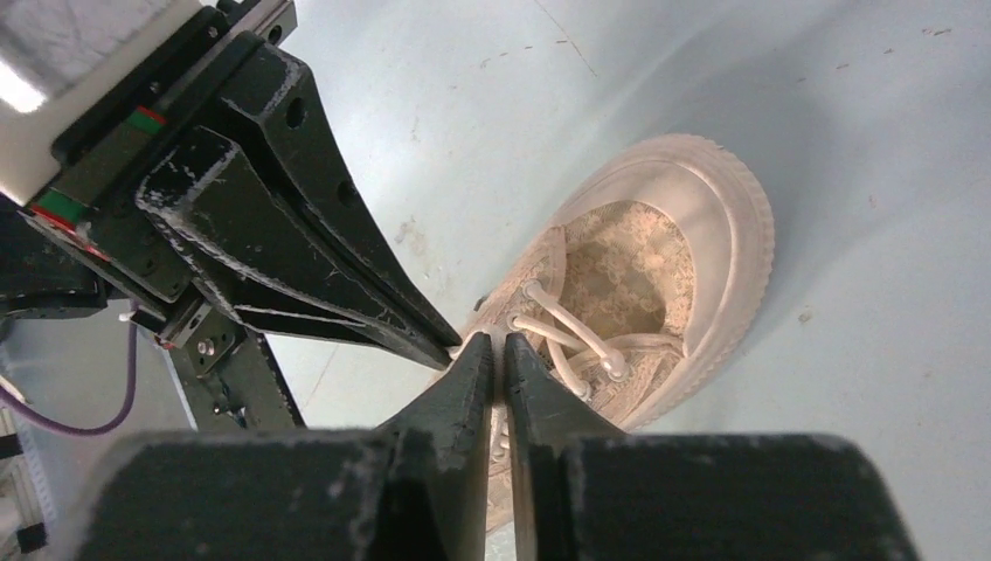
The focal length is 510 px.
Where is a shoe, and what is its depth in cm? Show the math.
Pixel: (628, 295)
Edges: (558, 209), (731, 349)
Size in the image = √((731 − 558)² + (349 − 209)²) = 223 px
Physical size ≈ 9.3 cm
Distance = focal length × physical size / size in the image = 510 × 9.3 / 223 = 21.3 cm
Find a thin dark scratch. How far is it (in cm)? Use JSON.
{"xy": [576, 49], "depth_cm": 26.1}
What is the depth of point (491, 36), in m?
0.284
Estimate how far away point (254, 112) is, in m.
0.115
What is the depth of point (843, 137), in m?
0.206
